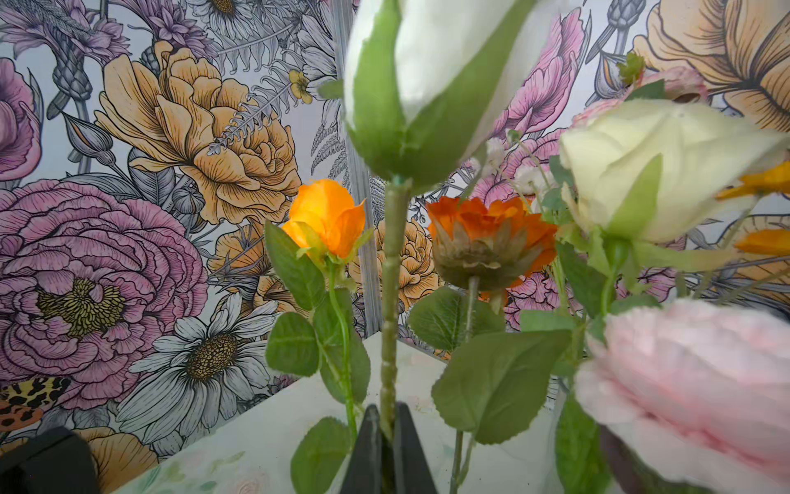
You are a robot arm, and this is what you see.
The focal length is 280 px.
end effector tip to the white rose at (712, 148) distance: 14.9 cm
horizontal and vertical TCP correction for the orange flower at (325, 211): left: 4.4 cm, up: 3.0 cm
in-plane offset from the gripper axis to the stem at (393, 244): right: 0.1 cm, up: 5.9 cm
